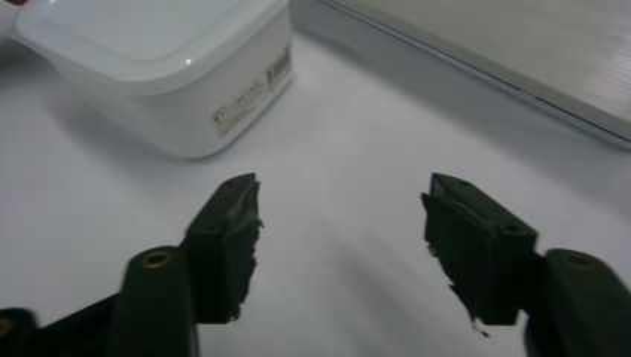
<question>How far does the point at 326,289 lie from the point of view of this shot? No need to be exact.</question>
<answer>6 inches</answer>
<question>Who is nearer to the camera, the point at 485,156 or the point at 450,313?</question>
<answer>the point at 450,313</answer>
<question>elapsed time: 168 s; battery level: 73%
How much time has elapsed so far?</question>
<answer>168 seconds have elapsed.</answer>
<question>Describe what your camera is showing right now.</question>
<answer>A white plastic container with a lid and a printed label sits on a white surface at the upper left. A flat, light grey panel-like object lies at the upper right. My two dark gripper fingers, with ragged inner edges, are open in the lower part of the view with nothing between them.</answer>
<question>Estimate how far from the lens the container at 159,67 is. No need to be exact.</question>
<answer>5 inches</answer>
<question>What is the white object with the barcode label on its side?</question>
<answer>A lidded plastic container</answer>
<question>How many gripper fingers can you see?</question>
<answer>Two</answer>
